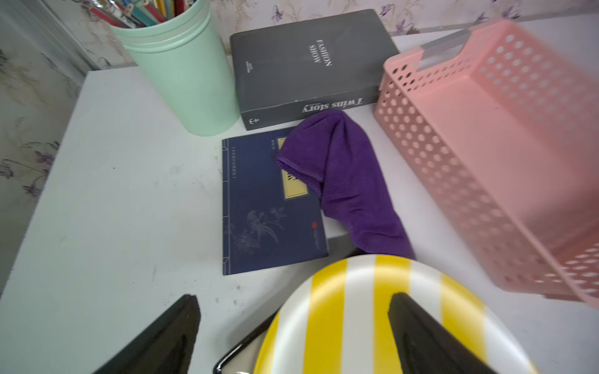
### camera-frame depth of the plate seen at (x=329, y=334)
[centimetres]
Approximately 21 centimetres.

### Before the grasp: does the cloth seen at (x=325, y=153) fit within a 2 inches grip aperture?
No.

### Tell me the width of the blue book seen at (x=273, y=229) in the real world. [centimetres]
Approximately 12 centimetres.

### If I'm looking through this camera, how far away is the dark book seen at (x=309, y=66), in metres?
Approximately 0.34 metres.

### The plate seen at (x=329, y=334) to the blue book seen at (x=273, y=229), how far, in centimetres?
Approximately 12 centimetres.

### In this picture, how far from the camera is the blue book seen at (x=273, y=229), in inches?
Approximately 11 inches.

